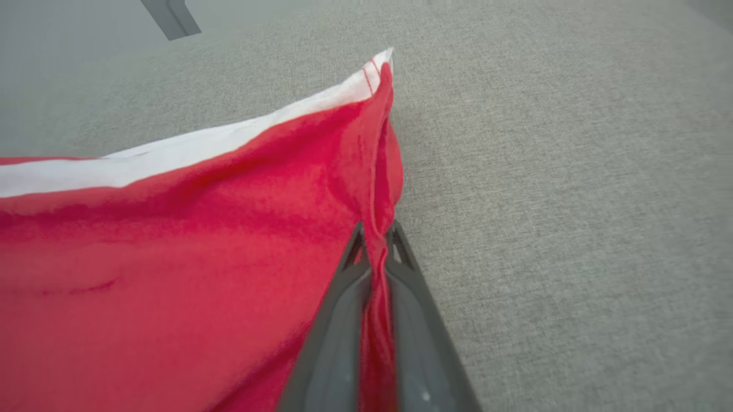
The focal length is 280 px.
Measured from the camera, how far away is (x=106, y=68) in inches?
9.98

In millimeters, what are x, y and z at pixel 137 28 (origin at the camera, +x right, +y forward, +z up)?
(-449, 531, 344)

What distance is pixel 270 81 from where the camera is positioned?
19.8 centimetres

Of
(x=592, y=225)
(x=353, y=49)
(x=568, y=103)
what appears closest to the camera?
(x=592, y=225)

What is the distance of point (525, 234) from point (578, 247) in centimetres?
2.1

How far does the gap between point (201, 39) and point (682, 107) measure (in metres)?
0.359

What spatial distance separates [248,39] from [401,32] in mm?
132

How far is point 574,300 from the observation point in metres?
0.108

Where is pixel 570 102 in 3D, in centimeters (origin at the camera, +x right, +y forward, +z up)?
(11.6, 15.8, 5.8)

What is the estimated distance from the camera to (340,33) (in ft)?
0.737

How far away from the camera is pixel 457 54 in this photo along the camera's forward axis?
191 mm

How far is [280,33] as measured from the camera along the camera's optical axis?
0.238 meters

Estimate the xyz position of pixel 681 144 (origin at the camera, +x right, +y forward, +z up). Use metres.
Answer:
(0.162, 0.137, 0.031)

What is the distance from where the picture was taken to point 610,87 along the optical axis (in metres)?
0.161

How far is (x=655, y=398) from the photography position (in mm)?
89

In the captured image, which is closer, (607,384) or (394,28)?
(607,384)

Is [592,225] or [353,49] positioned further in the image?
[353,49]

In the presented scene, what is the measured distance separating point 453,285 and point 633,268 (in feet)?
0.238

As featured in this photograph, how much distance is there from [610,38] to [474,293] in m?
0.209

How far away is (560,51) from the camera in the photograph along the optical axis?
18.2 cm

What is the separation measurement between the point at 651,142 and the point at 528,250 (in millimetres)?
96

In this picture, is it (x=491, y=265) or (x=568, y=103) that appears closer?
(x=491, y=265)

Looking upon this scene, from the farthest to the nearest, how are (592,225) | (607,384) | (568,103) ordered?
(568,103) > (592,225) > (607,384)
